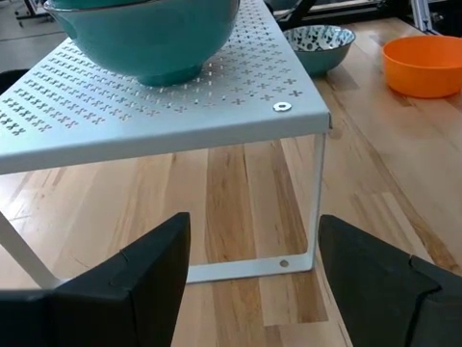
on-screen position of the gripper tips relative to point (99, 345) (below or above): above
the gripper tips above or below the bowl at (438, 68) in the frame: below
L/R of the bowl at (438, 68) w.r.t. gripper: right
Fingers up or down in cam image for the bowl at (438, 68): up
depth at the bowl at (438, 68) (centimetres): 36.8
